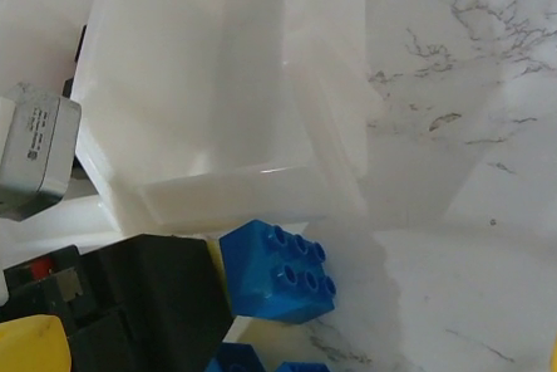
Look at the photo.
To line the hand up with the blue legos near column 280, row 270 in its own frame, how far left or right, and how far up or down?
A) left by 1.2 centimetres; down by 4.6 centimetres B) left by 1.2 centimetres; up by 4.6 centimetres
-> A) left by 1.2 centimetres; down by 4.6 centimetres
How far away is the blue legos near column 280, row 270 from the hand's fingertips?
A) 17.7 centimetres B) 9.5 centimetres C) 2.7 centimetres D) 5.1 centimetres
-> B) 9.5 centimetres
